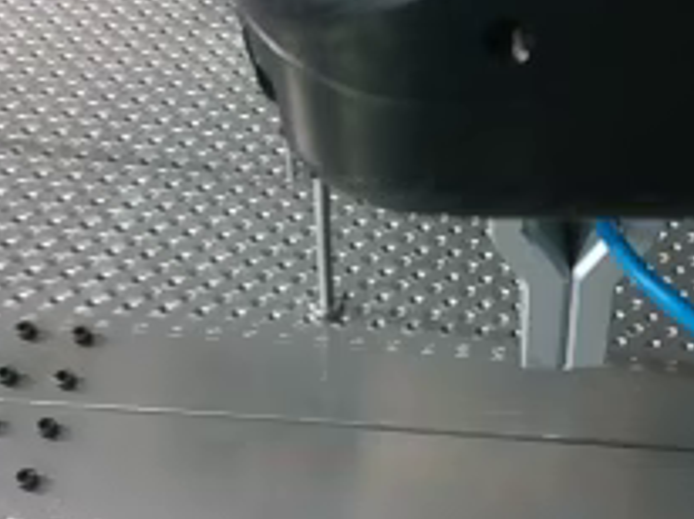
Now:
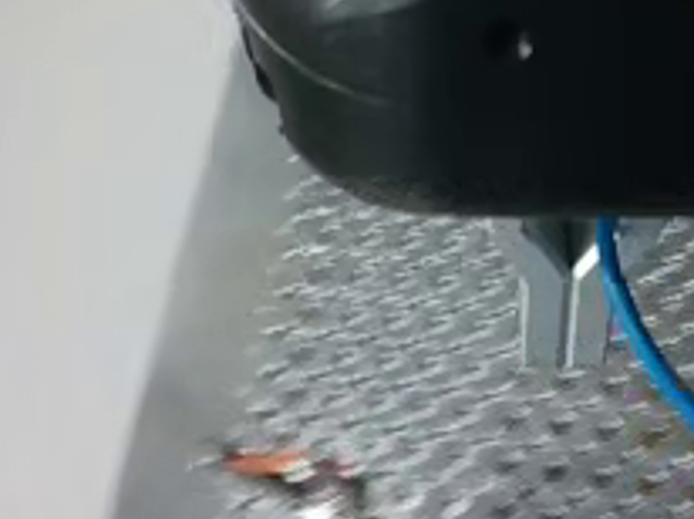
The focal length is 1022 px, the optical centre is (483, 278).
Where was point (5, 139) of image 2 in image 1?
out of view
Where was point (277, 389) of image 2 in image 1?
out of view
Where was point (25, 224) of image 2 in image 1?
out of view
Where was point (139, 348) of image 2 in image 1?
out of view
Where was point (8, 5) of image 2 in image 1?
out of view
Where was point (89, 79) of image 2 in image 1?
out of view
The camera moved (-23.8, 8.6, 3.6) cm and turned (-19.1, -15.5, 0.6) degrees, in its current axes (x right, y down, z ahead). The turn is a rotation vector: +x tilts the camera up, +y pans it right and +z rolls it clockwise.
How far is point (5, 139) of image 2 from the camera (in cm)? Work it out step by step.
Match in image 1: out of view, so can't triangulate
Depth: about 54.0 cm
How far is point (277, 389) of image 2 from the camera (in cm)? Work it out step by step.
Match in image 1: out of view, so can't triangulate
Depth: about 45.9 cm
